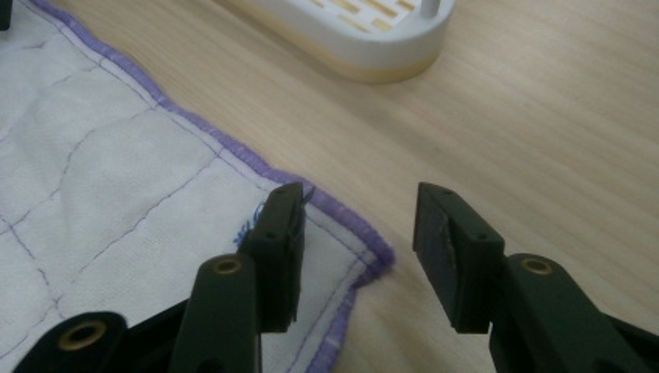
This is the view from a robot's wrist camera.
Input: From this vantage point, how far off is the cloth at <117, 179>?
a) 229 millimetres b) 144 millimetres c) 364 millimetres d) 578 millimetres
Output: b
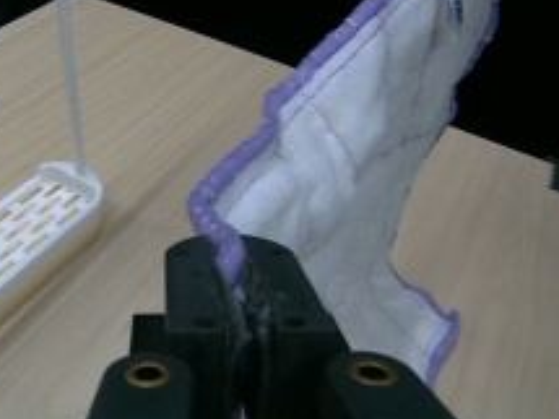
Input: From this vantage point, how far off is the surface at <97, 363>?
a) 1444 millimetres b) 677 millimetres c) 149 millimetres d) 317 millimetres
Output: d
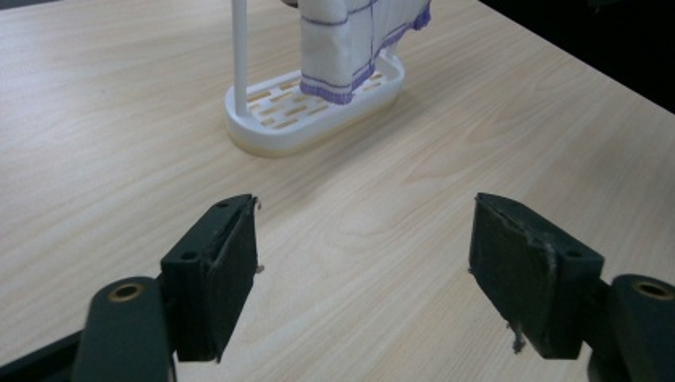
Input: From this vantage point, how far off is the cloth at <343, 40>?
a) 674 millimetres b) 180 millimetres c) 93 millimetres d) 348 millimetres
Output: b
